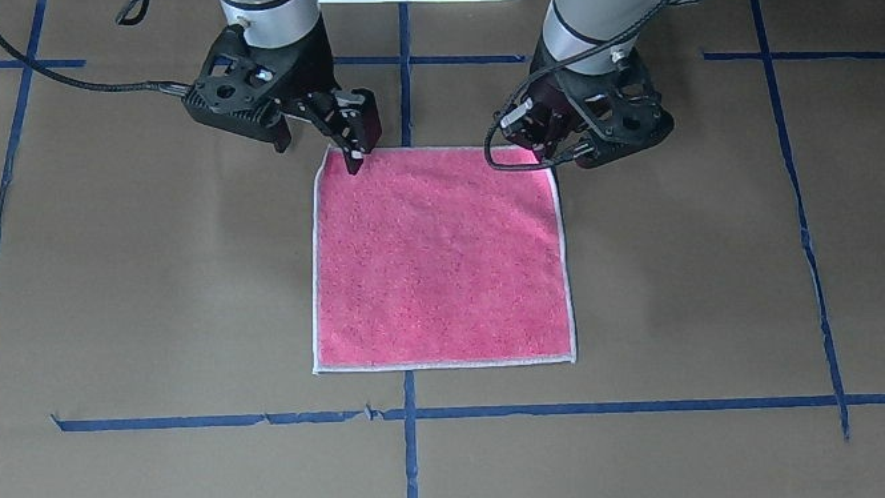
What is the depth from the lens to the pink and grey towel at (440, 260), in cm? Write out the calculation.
Edges: (313, 260), (568, 260)
Physical size ≈ 24.9 cm
Size in the image = 568 - 313 = 255 px
Focal length ≈ 920 px
Distance from the camera = focal length × physical size / size in the image = 920 × 24.9 / 255 = 89.8 cm
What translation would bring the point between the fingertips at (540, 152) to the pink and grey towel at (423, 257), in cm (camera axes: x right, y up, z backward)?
-11.7, -10.8, 3.4
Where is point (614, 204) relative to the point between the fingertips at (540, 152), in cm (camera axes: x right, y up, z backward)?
7.4, -5.2, -0.2
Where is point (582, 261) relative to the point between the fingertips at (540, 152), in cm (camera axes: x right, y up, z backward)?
3.9, -11.2, 2.2
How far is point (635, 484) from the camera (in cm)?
81.7
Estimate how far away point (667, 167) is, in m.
0.958
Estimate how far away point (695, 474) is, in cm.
82.1
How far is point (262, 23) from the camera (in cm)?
71.4
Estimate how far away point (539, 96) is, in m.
0.796
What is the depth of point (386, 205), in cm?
92.5
